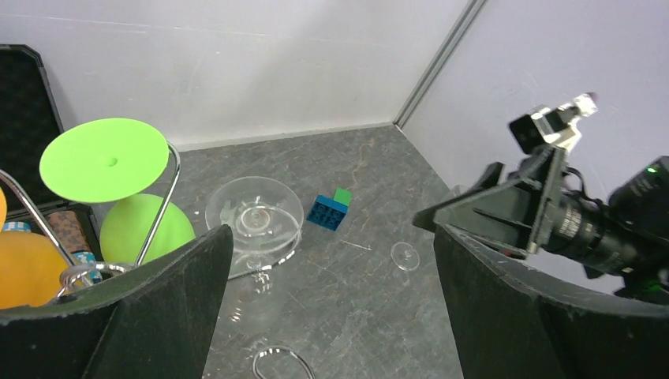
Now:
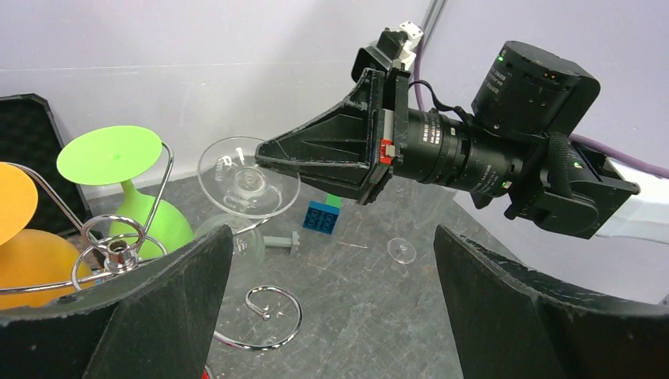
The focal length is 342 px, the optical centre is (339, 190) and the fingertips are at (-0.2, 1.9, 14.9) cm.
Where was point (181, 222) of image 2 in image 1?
[180, 219]
